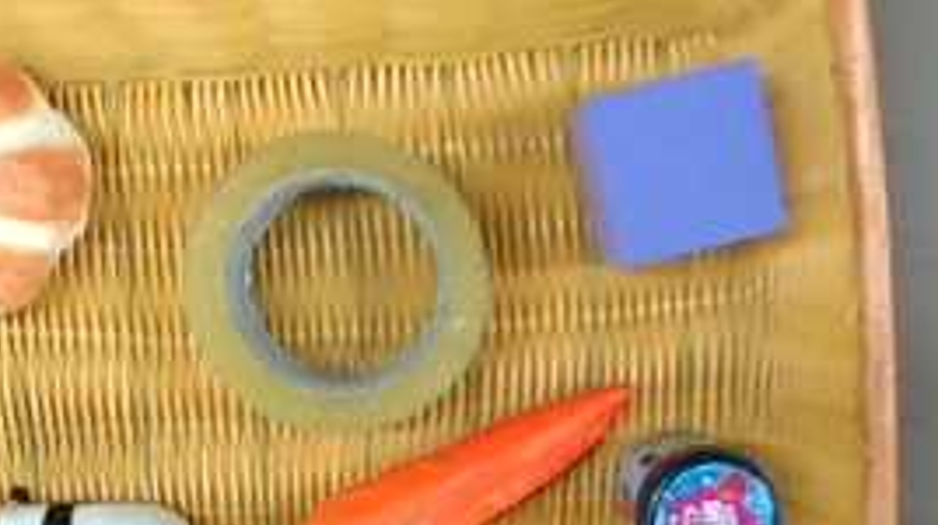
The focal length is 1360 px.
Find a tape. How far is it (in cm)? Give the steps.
Pixel: (330, 400)
Edge pixels: (187, 281), (488, 281)
Apparent size = 488 - 187 = 301 px
Physical size ≈ 11.0 cm
Distance from the camera = focal length × physical size / apparent size = 1360 × 11.0 / 301 = 49.7 cm
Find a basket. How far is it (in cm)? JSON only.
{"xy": [439, 40], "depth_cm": 51.6}
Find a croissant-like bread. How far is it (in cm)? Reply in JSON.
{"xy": [12, 162], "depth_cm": 49.3}
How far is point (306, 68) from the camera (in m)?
0.530
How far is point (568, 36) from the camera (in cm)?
51.8
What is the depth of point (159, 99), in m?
0.536
